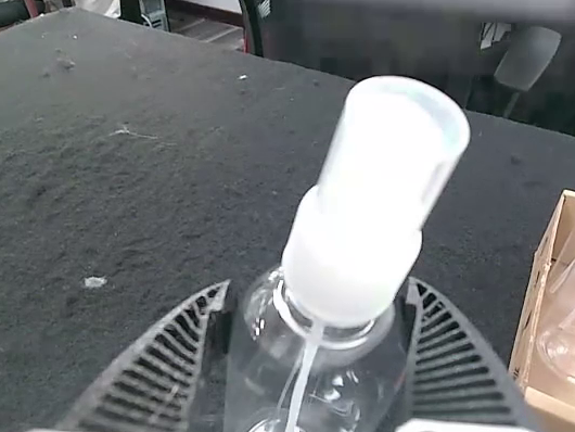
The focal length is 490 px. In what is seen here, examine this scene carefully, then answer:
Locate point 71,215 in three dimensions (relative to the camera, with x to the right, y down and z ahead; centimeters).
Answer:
(-15.2, 0.0, 35.0)

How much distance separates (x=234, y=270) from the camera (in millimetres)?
306

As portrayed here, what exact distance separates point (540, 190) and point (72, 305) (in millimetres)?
327

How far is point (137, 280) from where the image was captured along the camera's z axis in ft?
0.990

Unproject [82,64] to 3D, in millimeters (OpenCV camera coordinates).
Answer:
(-224, -166, 543)

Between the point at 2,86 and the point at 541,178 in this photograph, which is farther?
the point at 2,86

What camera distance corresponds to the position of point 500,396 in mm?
89

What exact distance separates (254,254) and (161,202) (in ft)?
0.290

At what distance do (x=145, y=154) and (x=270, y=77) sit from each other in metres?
0.170

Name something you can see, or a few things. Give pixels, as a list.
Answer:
- clear bottle (314, 388)

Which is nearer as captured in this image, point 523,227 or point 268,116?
point 523,227

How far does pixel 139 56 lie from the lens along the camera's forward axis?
55.4 centimetres

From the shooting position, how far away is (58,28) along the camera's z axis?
63.0 centimetres

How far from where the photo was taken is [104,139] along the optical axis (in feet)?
1.390

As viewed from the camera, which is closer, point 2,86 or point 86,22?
point 2,86

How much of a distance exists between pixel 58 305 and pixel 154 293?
55 mm

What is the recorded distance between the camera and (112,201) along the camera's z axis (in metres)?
0.360

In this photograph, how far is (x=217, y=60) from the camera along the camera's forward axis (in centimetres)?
54.4
